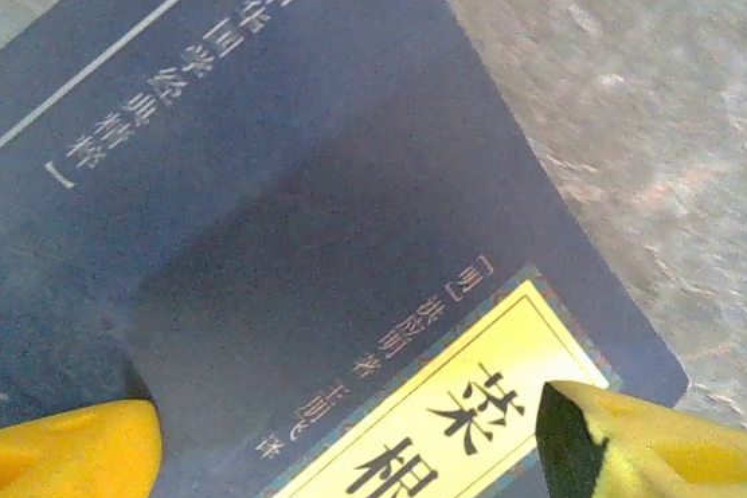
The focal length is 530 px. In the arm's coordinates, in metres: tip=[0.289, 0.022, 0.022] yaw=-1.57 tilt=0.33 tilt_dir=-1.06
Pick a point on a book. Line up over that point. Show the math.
Book: at (245, 172)
Going straight down, the gripper lands at: (336, 395)
Error right in the picture ~ -0.013 m
Error up in the picture ~ 0.042 m
Picture right, in the arm's axes = (cos(yaw), sin(yaw)) = (cos(-1.57), sin(-1.57)) = (0.001, -1.000)
Picture up, in the arm's axes = (-sin(yaw), cos(yaw)) = (1.000, 0.001)
Move = error right * picture right + error up * picture up = -0.013 * (0.001, -1.000) + 0.042 * (1.000, 0.001) = (0.042, 0.013) m
Target = tip + move = (0.289, 0.022) + (0.042, 0.013) = (0.331, 0.035) m
Distance to move = sqrt(0.042**2 + 0.013**2) = 0.044 m
Already lined up (within 0.02 m)? 0.044 >= 0.02, so no
